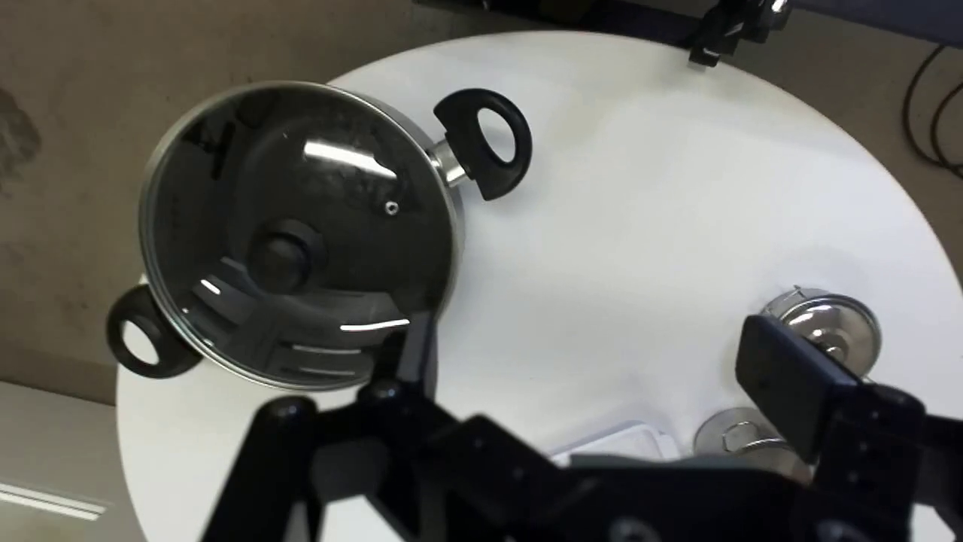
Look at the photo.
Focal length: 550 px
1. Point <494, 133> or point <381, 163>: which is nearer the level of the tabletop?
It's point <494, 133>.
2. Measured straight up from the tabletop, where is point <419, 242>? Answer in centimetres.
It's 7 centimetres up.
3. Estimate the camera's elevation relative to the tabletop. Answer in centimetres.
It's 52 centimetres up.
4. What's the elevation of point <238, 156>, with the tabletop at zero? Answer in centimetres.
Its height is 6 centimetres.
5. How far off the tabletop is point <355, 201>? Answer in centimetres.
Its height is 6 centimetres.
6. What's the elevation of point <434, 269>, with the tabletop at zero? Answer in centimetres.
It's 8 centimetres up.
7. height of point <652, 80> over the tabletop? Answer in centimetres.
Its height is 0 centimetres.
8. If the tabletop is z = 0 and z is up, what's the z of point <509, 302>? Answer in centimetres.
It's 0 centimetres up.
